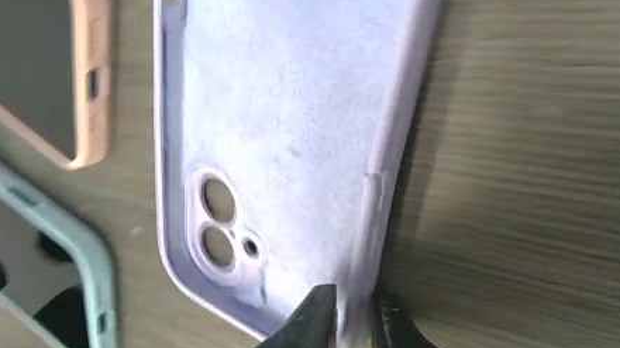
Q: If the image gets a direction arrow showing which way the gripper must move to reach the phone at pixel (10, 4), does it point right or left?
A: left
Q: If you had to nudge the phone into the gripper's reach, which direction, left or right, in the camera frame would you nudge it?
A: right
